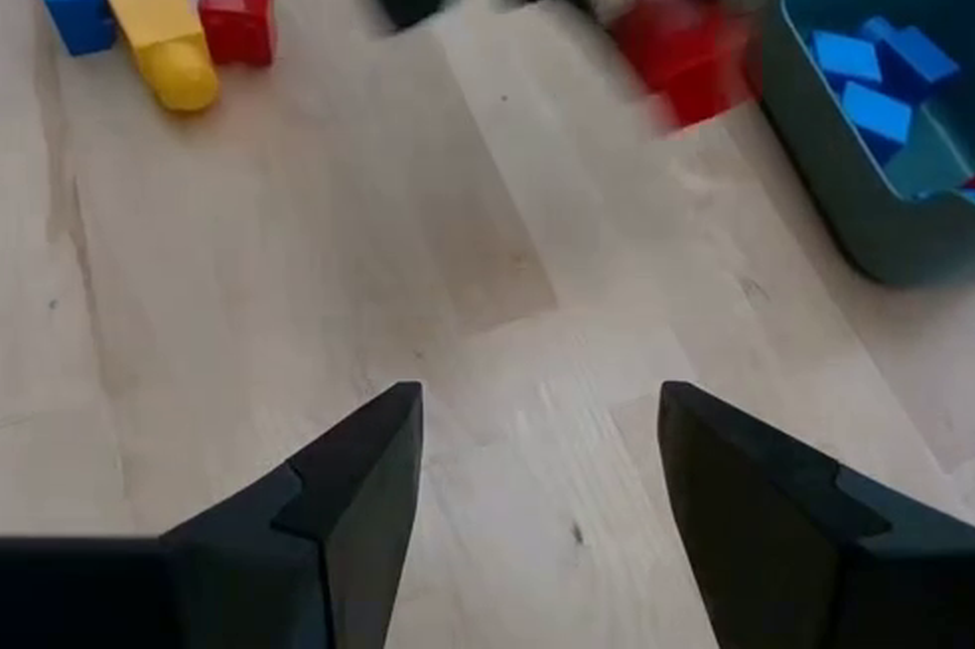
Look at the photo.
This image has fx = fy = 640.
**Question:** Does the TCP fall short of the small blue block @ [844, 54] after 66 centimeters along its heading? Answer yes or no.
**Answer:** no

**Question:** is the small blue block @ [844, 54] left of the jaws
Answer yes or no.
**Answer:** no

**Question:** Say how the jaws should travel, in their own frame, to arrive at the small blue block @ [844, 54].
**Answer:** right by 19.2 centimeters, then up by 5.8 centimeters, then forward by 28.4 centimeters

